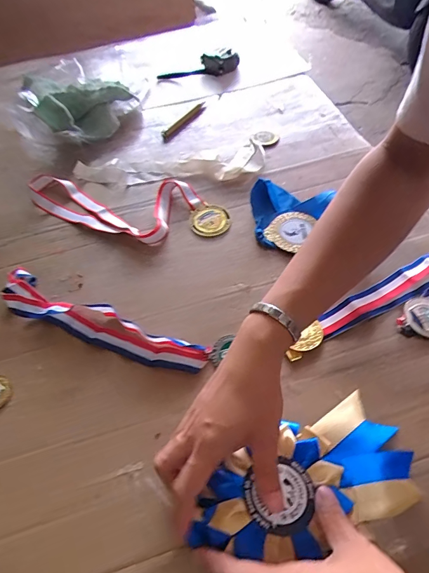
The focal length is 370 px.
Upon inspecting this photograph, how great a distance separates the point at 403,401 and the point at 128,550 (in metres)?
0.294

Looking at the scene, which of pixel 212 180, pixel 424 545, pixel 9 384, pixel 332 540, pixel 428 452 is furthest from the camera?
pixel 212 180

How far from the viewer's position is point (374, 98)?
6.780ft

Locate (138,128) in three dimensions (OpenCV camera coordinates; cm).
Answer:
(-14.2, -29.3, 69.4)

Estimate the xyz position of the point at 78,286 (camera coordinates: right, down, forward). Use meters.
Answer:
(-0.177, 0.000, 0.484)

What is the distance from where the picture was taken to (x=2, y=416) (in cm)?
39.5

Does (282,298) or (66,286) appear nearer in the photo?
(282,298)

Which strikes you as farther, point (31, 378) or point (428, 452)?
point (31, 378)

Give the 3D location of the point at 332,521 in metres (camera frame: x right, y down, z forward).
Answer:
(0.089, 0.179, 0.283)

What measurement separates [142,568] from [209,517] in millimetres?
74

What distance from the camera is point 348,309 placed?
43.0 cm

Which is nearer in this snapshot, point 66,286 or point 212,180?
point 66,286

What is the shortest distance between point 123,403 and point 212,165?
1.237 ft

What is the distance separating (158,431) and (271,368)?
0.477 feet

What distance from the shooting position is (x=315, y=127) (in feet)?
2.129

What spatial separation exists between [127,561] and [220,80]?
2.646 feet

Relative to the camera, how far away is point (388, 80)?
7.120 feet

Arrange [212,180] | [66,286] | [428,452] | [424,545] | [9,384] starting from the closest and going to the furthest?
[424,545] < [428,452] < [9,384] < [66,286] < [212,180]

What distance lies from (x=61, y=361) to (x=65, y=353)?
0.033 ft

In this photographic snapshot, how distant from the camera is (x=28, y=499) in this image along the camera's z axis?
1.132ft

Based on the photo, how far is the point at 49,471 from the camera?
35.6cm

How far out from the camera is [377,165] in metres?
0.346

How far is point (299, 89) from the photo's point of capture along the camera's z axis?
0.725 metres
